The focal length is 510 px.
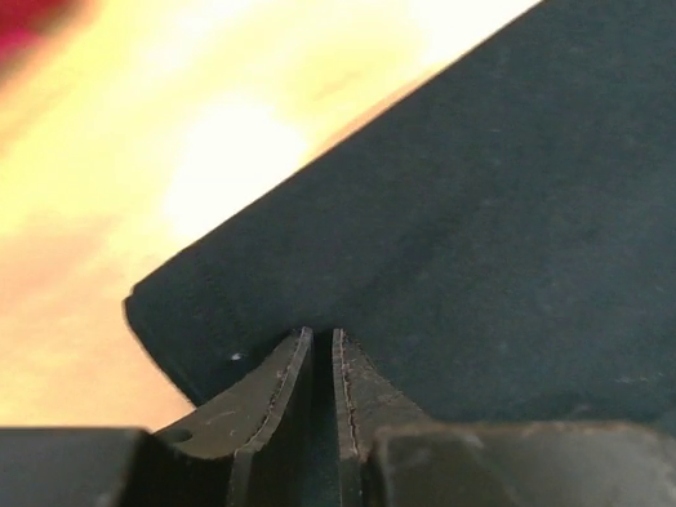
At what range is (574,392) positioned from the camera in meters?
0.155

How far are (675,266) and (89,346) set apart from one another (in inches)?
7.09

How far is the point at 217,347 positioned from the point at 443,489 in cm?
12.9

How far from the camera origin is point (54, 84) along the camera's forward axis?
0.139 metres

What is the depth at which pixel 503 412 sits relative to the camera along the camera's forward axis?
6.13 inches

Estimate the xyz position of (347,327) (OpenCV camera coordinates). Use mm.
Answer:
(3, 22, 151)

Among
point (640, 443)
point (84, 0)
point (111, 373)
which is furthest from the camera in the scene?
point (111, 373)

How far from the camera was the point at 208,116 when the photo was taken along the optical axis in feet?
0.462

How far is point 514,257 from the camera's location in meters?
0.149

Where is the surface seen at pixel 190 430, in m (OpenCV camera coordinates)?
(-0.023, 0.027, 0.075)

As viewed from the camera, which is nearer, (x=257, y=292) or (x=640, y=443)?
(x=640, y=443)

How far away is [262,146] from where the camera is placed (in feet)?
0.467

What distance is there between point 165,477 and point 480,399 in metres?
0.130

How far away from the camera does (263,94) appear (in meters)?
0.140

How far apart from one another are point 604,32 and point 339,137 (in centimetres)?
7.7

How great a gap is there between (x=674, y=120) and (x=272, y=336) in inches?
5.14

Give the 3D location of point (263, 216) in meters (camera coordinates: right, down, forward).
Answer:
(-0.021, -0.011, 0.147)

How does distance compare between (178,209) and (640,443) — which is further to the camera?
(178,209)

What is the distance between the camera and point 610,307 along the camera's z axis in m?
0.152

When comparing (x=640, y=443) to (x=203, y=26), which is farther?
(x=203, y=26)

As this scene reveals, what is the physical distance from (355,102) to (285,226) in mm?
39

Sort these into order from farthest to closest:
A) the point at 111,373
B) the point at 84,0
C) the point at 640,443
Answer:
the point at 111,373 → the point at 84,0 → the point at 640,443

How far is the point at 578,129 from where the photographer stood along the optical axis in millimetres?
143
